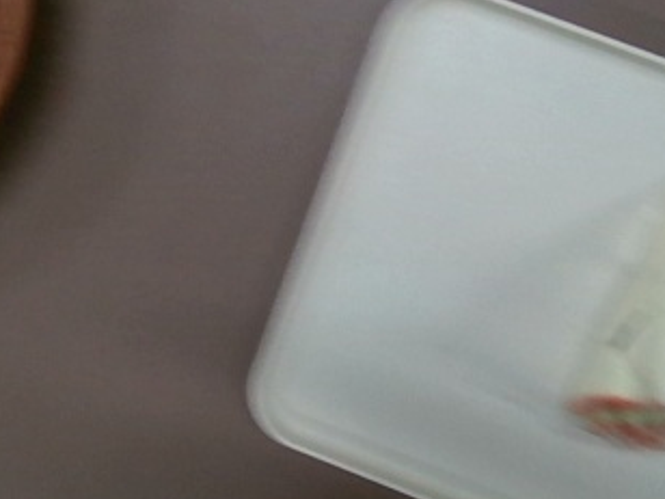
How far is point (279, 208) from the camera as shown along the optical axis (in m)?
0.470

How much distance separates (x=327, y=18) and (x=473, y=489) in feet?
0.895

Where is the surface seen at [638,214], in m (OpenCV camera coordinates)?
(0.160, -0.017, 0.446)

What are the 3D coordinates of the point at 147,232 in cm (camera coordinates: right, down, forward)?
(-10.6, -0.9, 48.0)

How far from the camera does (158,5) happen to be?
467 millimetres

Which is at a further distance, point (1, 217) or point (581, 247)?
point (1, 217)

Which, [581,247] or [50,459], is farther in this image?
[50,459]

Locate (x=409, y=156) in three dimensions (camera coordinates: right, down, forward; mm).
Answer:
(41, -49, 457)

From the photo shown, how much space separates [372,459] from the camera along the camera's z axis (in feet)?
1.561

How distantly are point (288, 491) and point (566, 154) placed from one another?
246 mm

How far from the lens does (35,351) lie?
1.626 feet

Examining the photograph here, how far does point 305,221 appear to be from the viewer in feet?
1.538

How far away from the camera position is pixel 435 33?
45.0 centimetres

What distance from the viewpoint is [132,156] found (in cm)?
47.6

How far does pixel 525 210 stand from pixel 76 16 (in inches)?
10.61

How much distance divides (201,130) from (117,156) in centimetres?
5.1

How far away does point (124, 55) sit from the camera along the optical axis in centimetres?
47.1

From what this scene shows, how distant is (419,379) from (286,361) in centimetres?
7.6

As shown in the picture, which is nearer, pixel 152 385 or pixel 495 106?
pixel 495 106

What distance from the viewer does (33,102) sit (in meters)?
0.479

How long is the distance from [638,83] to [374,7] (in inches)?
5.57
